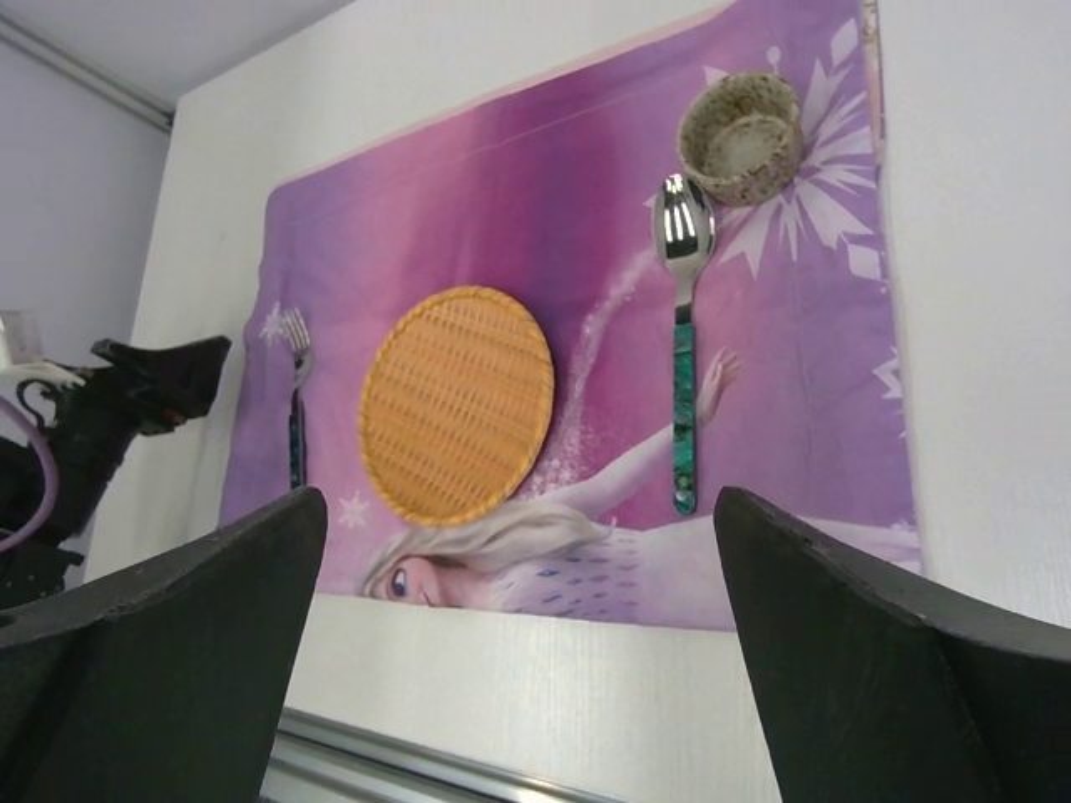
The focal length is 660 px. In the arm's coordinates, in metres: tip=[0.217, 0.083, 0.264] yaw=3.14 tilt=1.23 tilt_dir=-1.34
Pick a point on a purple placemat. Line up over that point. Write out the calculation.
Purple placemat: at (519, 196)
Where the gripper would land: (771, 557)
Error right in the picture ≈ -0.161 m
Error up in the picture ≈ 0.280 m
Picture right, in the arm's axes = (cos(yaw), sin(yaw)) = (cos(3.14), sin(3.14)) = (-1.000, 0.002)
Picture up, in the arm's axes = (-sin(yaw), cos(yaw)) = (-0.002, -1.000)
Move = error right × picture right + error up × picture up = -0.161 × (-1.000, 0.002) + 0.280 × (-0.002, -1.000) = (0.160, -0.280) m
Goal = tip + move = (0.217, 0.083) + (0.160, -0.280) = (0.377, -0.197) m
Distance to move = √(0.160² + (-0.280)²) = 0.322 m
Lined up before the move (within 0.02 m)? 0.322 ≥ 0.02, so no
